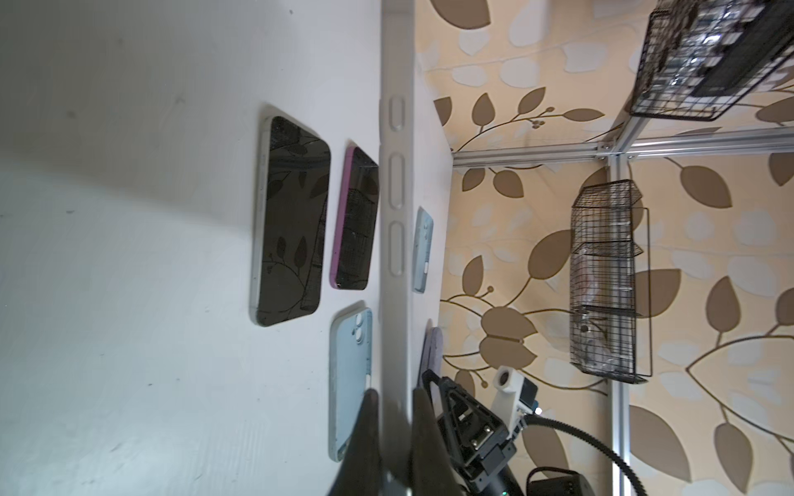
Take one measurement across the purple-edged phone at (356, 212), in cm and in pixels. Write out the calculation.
Physical size ≈ 14.6 cm
Edge pixels: (348, 289), (364, 153)
Size in the image = √((364 - 348)² + (289 - 153)²) = 137 px
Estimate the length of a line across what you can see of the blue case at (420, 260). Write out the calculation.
Physical size ≈ 15.1 cm
Edge pixels: (417, 291), (426, 211)
Size in the image = √((426 - 417)² + (291 - 211)²) = 81 px
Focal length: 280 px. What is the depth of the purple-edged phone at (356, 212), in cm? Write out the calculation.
Distance from the camera = focal length × physical size / size in the image = 280 × 14.6 / 137 = 29.8 cm
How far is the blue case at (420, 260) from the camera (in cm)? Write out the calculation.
Distance from the camera = focal length × physical size / size in the image = 280 × 15.1 / 81 = 52.2 cm
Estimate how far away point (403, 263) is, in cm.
7.4
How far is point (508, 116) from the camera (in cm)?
66.2
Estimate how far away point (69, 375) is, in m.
0.12
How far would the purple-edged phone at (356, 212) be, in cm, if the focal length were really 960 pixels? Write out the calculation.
Distance from the camera = focal length × physical size / size in the image = 960 × 14.6 / 137 = 102.3 cm
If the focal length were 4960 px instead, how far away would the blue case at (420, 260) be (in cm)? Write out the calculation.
Distance from the camera = focal length × physical size / size in the image = 4960 × 15.1 / 81 = 924.6 cm
